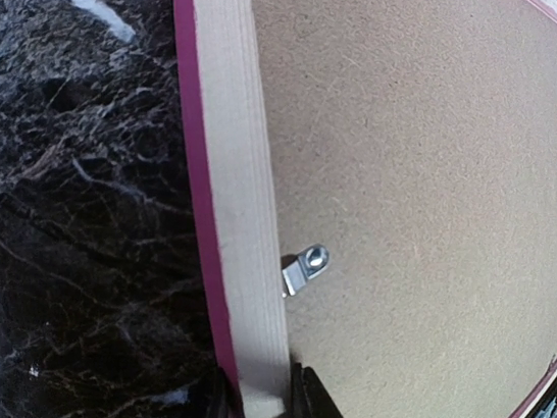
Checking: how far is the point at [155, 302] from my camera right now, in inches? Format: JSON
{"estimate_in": 3.4}
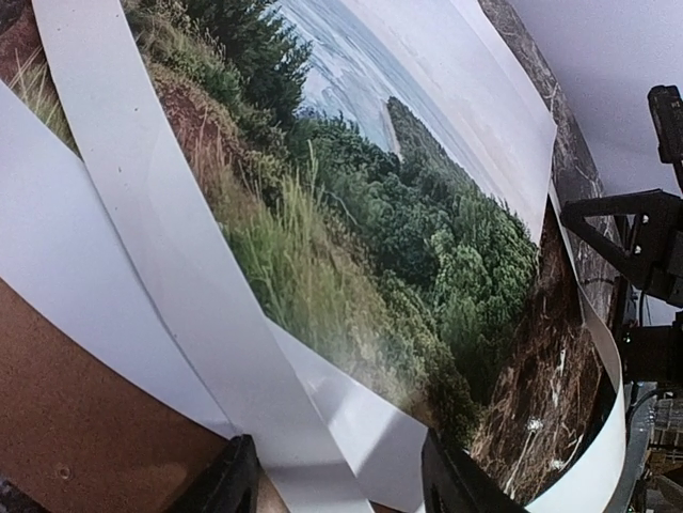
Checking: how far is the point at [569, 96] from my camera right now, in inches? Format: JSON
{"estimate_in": 13.2}
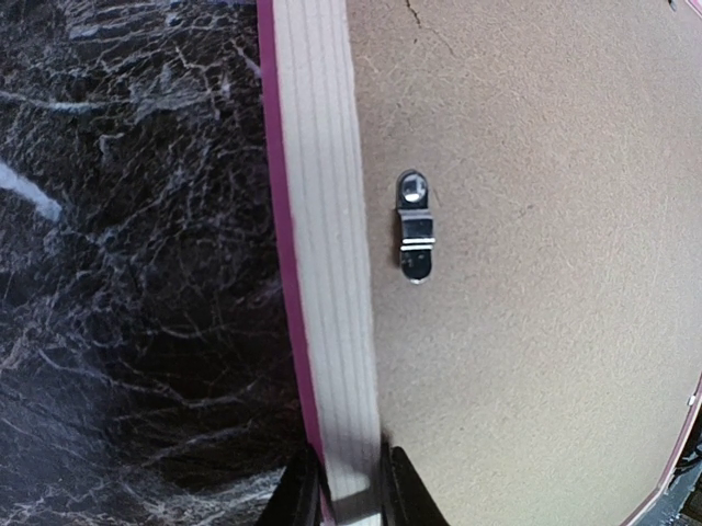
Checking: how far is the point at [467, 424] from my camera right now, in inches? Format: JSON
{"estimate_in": 4.3}
